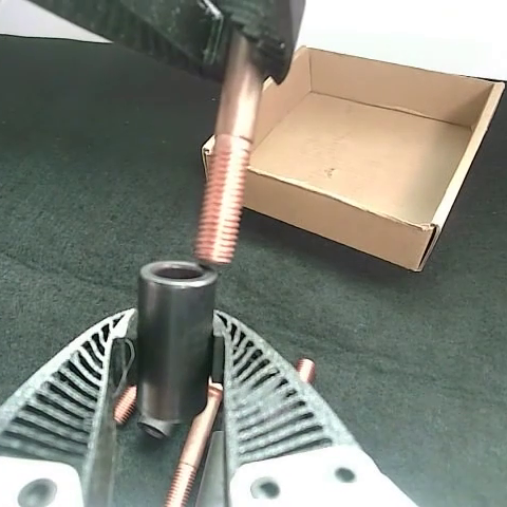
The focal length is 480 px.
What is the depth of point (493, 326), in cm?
25.9
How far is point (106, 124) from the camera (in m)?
0.445
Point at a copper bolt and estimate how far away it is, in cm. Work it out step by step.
Pixel: (243, 79)
Edge pixels: (212, 263), (248, 42)
Apparent size = √((248 - 212)² + (263 - 42)²) = 224 px
Actual size ≈ 5.8 cm
Distance = focal length · actual size / apparent size = 480 · 5.8 / 224 = 12.4 cm
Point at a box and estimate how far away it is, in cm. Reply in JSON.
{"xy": [368, 143], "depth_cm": 36.7}
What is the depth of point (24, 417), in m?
0.089
